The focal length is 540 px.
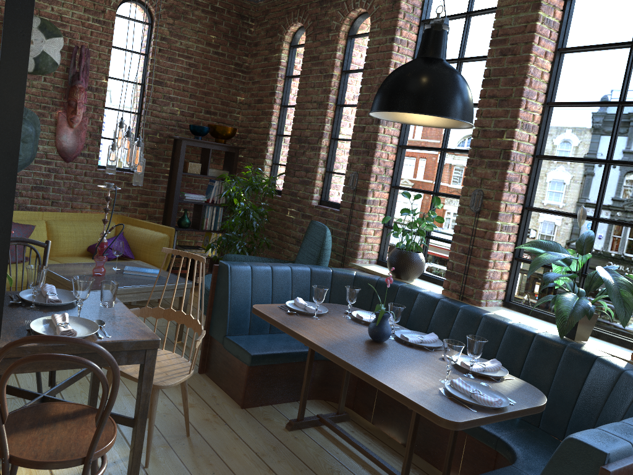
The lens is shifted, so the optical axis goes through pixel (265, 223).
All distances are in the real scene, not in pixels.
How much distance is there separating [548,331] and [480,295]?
493 millimetres

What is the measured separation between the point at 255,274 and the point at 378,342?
109cm

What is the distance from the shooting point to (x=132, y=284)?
4019 mm

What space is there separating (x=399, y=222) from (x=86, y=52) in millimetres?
3393

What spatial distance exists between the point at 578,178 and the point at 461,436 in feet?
5.66

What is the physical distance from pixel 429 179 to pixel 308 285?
132 cm

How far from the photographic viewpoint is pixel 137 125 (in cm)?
585

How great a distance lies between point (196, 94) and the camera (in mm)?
6036

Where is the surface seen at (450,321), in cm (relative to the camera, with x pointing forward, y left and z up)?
(349, -119, -63)

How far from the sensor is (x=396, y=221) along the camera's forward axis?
167 inches

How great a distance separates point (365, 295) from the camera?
157 inches

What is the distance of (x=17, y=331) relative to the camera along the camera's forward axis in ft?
7.08

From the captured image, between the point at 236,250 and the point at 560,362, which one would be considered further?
the point at 236,250

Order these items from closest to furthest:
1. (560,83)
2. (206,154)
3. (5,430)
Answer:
1. (5,430)
2. (560,83)
3. (206,154)

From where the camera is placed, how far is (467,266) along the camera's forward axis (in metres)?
3.64

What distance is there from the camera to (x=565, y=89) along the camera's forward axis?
3461 millimetres

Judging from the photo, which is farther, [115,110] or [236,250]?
[115,110]

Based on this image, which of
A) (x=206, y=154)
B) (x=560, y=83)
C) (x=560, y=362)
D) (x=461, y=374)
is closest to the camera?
(x=461, y=374)

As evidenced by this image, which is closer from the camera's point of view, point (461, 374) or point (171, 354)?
point (461, 374)

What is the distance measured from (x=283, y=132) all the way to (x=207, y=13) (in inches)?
61.2

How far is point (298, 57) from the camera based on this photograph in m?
5.68

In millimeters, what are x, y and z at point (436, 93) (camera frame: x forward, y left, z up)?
(2542, -801, 608)

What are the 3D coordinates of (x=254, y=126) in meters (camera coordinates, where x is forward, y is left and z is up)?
(6.07, 0.12, 1.08)
